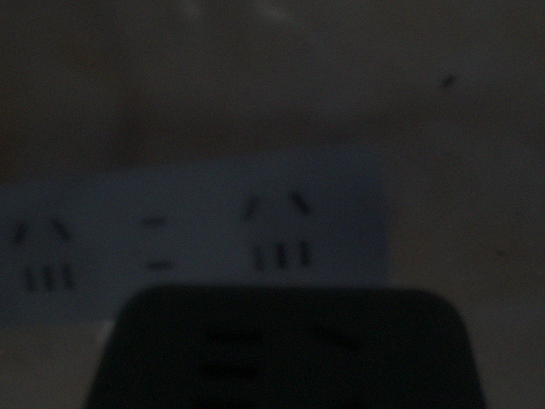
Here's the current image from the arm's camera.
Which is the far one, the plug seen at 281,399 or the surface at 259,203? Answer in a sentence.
I'd go with the surface at 259,203.
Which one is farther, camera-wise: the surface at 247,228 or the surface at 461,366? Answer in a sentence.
The surface at 247,228 lies farther out.
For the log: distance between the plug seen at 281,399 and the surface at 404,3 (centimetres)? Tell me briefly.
About 14.6 centimetres.
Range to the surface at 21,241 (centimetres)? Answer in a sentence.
I'd estimate 17.7 centimetres.
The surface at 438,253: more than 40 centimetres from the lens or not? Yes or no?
no
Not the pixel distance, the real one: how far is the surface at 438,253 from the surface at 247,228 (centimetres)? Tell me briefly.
Best guess: 6.6 centimetres.
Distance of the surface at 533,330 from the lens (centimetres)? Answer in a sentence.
It's roughly 19.8 centimetres from the lens.
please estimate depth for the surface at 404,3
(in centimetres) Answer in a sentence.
It's roughly 18.5 centimetres from the lens.
